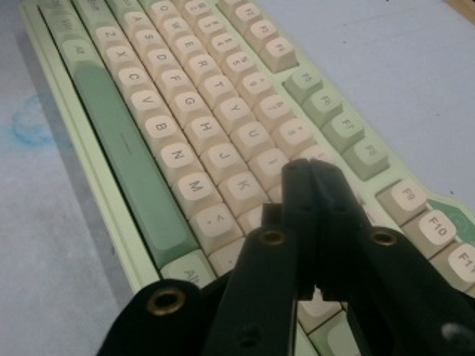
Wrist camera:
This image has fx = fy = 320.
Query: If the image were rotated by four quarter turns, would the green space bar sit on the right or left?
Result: left
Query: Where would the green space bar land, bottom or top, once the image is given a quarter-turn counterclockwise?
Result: bottom
